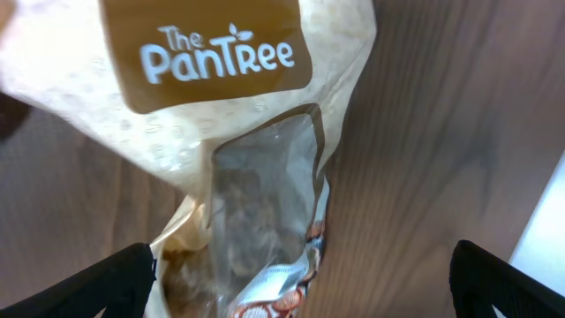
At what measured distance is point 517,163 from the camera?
0.229 m

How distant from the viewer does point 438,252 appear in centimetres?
24.9

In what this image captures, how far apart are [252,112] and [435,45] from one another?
12.6cm

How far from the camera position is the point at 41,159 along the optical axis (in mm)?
134

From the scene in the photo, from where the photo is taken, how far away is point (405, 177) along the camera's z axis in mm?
202

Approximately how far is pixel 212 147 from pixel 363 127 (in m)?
0.106

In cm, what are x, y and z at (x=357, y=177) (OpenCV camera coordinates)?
(4.8, 1.2, 19.0)

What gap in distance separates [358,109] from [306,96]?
0.194 ft

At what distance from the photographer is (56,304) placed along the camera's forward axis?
0.197ft

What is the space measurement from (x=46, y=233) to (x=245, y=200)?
4.35 inches

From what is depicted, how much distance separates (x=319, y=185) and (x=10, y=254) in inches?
6.74

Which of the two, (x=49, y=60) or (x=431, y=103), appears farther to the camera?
(x=431, y=103)

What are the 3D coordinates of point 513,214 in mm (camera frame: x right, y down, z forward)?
(207, 50, 257)

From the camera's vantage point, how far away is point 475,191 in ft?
0.750

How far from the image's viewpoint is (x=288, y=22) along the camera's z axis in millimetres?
112

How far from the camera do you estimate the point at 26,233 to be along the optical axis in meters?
0.147

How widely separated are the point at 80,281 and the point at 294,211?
0.109 m

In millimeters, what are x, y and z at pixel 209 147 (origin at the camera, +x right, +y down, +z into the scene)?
(-26, -4, 99)

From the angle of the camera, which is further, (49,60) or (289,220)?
(289,220)

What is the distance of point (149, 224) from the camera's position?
0.163 m

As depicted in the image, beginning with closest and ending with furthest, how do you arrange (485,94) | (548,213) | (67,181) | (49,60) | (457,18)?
(49,60) → (67,181) → (457,18) → (485,94) → (548,213)

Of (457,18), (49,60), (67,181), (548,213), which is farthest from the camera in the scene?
(548,213)

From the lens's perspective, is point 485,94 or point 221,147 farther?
point 485,94
